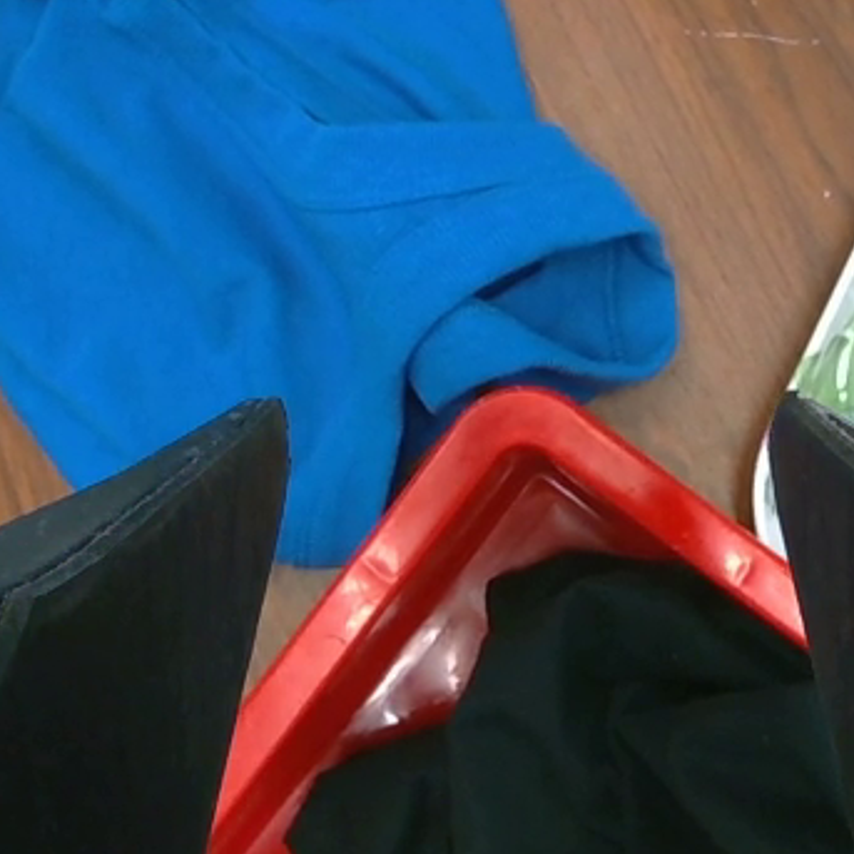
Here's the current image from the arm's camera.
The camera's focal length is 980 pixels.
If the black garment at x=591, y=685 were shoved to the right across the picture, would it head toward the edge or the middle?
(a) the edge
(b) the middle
(a)
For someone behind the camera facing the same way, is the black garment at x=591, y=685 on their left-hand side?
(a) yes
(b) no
(b)
